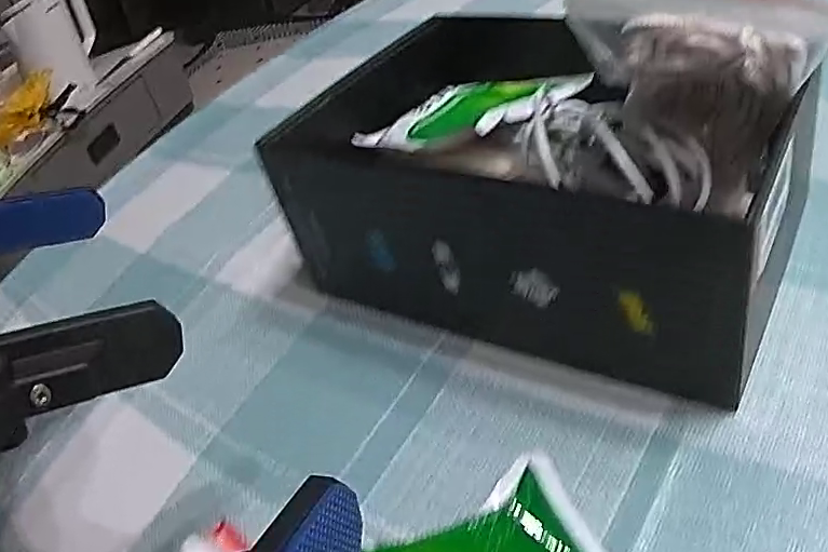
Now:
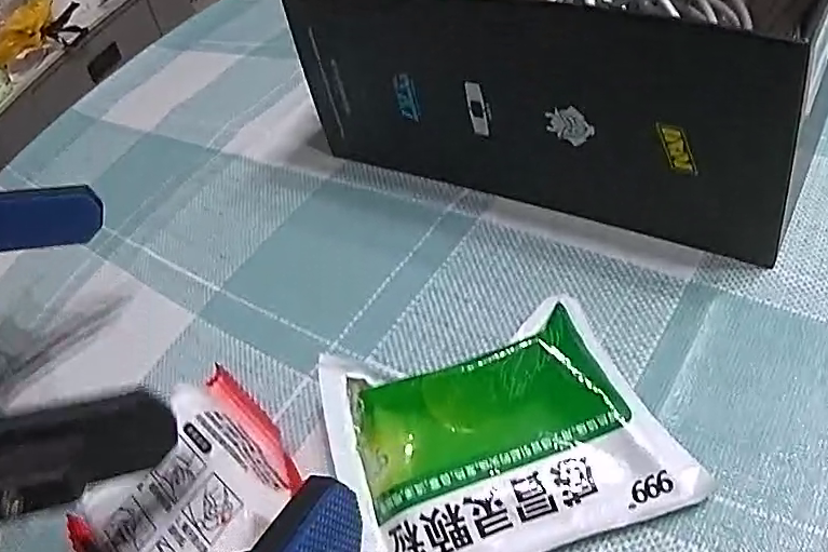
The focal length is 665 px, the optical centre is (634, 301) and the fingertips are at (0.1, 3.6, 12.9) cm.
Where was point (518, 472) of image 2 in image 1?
out of view
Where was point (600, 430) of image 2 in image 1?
out of view
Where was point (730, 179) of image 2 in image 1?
[687, 342]
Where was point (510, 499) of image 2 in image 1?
out of view
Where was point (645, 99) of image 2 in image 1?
[603, 265]
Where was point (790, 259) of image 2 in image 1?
[753, 402]
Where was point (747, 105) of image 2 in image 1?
[699, 276]
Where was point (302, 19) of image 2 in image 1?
[278, 170]
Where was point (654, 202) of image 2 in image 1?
[620, 355]
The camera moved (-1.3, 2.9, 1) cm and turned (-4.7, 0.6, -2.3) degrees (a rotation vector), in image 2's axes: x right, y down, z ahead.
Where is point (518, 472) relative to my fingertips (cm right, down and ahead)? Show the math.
Match in image 1: out of view, so can't triangulate
Depth ≈ 14.3 cm
Right of the camera ≈ -2.6 cm
Down from the camera ≈ 3.8 cm
Offset = (right, down, depth) - fingertips = (-2.6, 3.8, 14.3) - (0.1, 3.6, 12.9) = (-2.7, 0.2, 1.4) cm
Between the fingers? maybe
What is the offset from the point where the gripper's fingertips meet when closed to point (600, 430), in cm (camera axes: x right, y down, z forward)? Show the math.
Match in image 1: out of view, so can't triangulate
Depth ≈ 15.0 cm
Right of the camera = (x - centre x) * depth / focal length = (600 - 634) * 15.0 / 665 = -0.8 cm
Down from the camera = (y - centre y) * depth / focal length = (430 - 301) * 15.0 / 665 = 2.9 cm
Offset = (right, down, depth) - fingertips = (-0.8, 2.9, 15.0) - (0.1, 3.6, 12.9) = (-0.9, -0.7, 2.1) cm
Between the fingers? no
